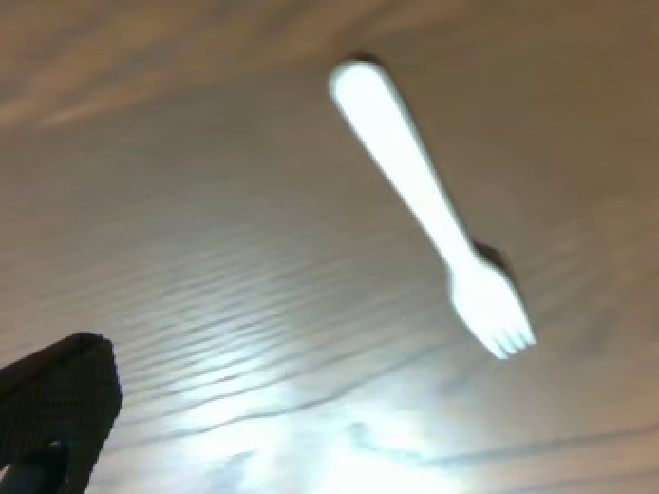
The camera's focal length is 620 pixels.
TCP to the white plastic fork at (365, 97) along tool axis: 0.194 m
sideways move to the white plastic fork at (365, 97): 0.017 m to the left
